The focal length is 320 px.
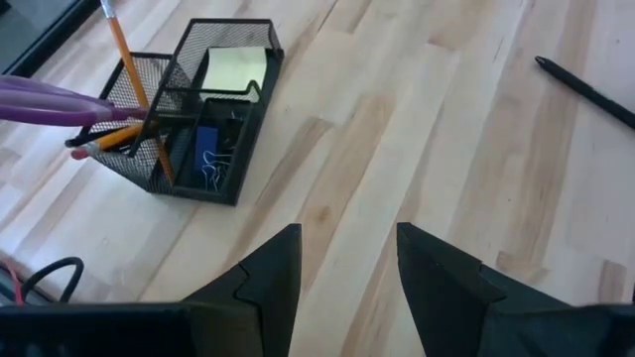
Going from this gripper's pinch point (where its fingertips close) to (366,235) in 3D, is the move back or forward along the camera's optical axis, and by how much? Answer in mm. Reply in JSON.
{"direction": "forward", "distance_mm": 184}

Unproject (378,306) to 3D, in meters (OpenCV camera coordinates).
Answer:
(0.049, 0.105, 0.268)

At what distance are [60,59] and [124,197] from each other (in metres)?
0.28

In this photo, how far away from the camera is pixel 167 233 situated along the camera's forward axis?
32.3 cm

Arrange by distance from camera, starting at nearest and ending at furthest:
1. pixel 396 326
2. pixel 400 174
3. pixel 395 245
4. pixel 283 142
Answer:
pixel 396 326 < pixel 395 245 < pixel 400 174 < pixel 283 142

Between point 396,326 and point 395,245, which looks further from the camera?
point 395,245

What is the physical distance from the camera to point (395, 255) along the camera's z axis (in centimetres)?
28.3

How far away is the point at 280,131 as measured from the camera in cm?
35.4

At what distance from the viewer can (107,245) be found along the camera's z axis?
327 millimetres

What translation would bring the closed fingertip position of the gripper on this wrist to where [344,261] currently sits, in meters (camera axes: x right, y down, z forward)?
(0.012, 0.053, 0.178)

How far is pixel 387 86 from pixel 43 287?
41.3 cm

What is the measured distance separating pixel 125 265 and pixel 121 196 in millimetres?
78

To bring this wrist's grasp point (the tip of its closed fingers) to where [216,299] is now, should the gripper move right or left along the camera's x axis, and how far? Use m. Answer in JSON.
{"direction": "left", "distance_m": 0.029}

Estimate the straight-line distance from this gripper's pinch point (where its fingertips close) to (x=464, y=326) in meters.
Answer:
0.05

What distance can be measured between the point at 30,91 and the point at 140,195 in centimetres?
14.7

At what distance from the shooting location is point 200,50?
402mm

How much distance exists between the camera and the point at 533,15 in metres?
0.37

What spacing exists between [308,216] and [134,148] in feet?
0.52

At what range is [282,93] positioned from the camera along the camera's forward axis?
37.6 centimetres

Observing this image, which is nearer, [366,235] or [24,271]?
[366,235]

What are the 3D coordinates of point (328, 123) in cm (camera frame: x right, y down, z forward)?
(0.9, -6.3, 34.9)

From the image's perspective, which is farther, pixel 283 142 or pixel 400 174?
pixel 283 142

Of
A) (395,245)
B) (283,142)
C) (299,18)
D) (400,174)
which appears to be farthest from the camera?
(299,18)

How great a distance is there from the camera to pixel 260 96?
0.35m

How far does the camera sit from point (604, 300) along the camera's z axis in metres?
0.25

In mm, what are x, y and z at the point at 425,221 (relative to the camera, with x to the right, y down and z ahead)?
(95, 37, 291)

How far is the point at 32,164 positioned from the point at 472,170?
502mm
